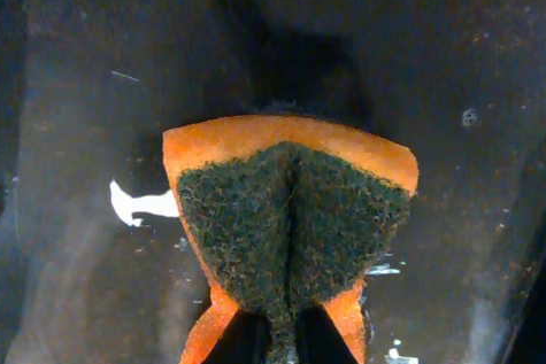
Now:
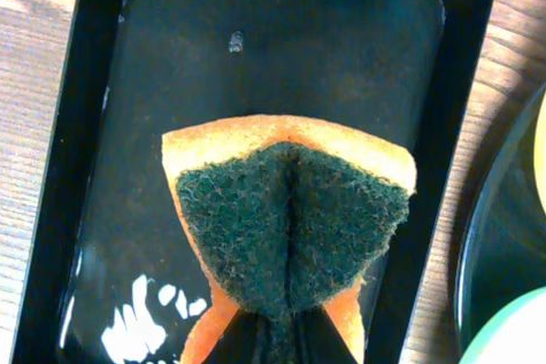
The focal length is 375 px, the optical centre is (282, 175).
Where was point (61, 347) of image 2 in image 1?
out of view
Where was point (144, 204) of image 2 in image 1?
[61, 261]
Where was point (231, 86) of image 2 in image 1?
[208, 29]
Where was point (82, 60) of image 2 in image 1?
out of view
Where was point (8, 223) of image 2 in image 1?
out of view
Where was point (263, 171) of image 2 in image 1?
moved
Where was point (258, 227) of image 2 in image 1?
moved
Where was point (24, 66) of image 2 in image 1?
out of view
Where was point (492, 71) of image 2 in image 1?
out of view
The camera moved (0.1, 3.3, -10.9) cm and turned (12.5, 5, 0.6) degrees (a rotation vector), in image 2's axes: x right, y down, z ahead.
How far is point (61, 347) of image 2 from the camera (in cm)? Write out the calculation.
Match in image 1: out of view, so can't triangulate
Depth: about 20.6 cm
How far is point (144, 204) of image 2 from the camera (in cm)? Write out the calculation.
Match in image 1: (61, 261)
Lens distortion: small
With the camera's turn undone = (61, 261) rotated by (-12.5, -5, -0.6) degrees = (-5, 365)
Shift in y = 365 - 204 = 161 px
Pixels from centre = 365 - 175 = 190 px
Depth = (focal length * move down - pixels from centre * move ahead) / shift = (375 * 3.3 - 190 * (-10.9)) / 161 = (1237.5 - (-2071)) / 161 = 3308.5 / 161 = 20.5 cm
